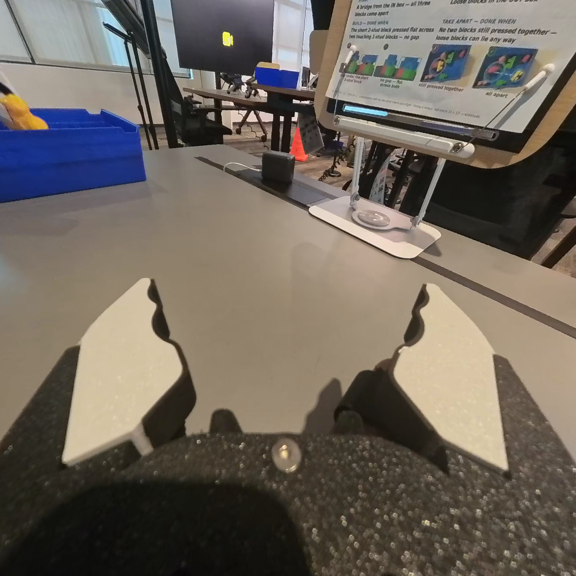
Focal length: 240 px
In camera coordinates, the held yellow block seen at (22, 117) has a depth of 0.41m.
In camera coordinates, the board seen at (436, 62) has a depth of 0.30m.
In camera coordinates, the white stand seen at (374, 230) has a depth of 0.45m.
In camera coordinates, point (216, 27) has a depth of 3.32m.
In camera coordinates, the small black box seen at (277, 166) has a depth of 0.58m.
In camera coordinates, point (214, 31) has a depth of 3.33m.
